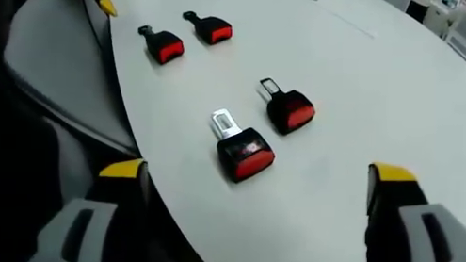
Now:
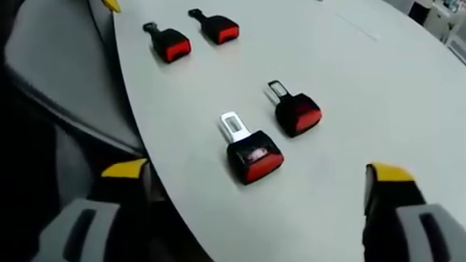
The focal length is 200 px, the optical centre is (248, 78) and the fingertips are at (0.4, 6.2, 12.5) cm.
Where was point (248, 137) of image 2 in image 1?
[238, 134]
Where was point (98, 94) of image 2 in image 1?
[94, 96]
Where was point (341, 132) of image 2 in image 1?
[336, 129]
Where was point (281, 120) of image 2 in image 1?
[272, 117]
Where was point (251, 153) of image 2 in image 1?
[241, 150]
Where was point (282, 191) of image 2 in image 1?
[275, 189]
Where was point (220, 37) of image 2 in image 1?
[213, 37]
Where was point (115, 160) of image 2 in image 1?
[112, 160]
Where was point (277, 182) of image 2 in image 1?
[269, 180]
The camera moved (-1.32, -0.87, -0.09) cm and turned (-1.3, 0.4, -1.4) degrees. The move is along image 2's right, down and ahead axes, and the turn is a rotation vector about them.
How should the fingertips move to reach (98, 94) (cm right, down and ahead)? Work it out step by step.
Match in image 1: (94, 96)
Lens distortion: too large to triangulate
Depth ≈ 21.1 cm
Right of the camera ≈ -20.1 cm
Down from the camera ≈ 2.2 cm
From the fingertips = (right, down, depth) - fingertips = (-20.1, 2.2, 21.1) - (0.4, 6.2, 12.5) = (-20.5, -4.0, 8.6) cm
Would closing now pinch that exact spot? no
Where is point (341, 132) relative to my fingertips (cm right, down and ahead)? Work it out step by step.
Match in image 1: (336, 129)
Lens distortion: too large to triangulate
Depth ≈ 25.5 cm
Right of the camera ≈ 13.1 cm
Down from the camera ≈ 7.7 cm
From the fingertips = (right, down, depth) - fingertips = (13.1, 7.7, 25.5) - (0.4, 6.2, 12.5) = (12.7, 1.5, 13.0) cm
Would closing now pinch that exact spot? no
